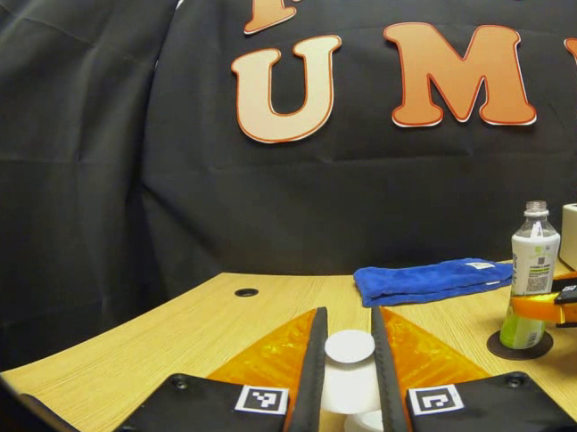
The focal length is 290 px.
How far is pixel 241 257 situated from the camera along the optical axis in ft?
2.825

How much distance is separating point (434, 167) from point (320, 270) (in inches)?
17.28

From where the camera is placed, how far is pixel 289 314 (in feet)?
1.818

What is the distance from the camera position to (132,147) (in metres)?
0.777

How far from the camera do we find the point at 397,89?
62.1 centimetres

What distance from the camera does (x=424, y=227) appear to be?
65.8 cm

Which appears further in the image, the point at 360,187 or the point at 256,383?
the point at 360,187

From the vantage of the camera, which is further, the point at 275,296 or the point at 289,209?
the point at 289,209

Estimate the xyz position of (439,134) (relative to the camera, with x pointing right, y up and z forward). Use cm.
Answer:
(36.4, 22.7, 59.9)

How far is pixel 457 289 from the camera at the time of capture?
50.7cm

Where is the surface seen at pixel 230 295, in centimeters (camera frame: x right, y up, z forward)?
(-15.1, -22.5, 68.4)

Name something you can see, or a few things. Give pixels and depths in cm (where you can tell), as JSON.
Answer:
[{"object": "black cloth wall", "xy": [69, 158]}, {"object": "white lid", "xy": [350, 377], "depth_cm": 9.6}]

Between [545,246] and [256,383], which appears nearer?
[256,383]

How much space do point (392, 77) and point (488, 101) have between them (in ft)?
0.853

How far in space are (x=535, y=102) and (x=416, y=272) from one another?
574mm

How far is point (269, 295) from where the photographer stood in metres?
0.675

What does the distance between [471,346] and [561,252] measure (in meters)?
0.458

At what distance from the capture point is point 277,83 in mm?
738
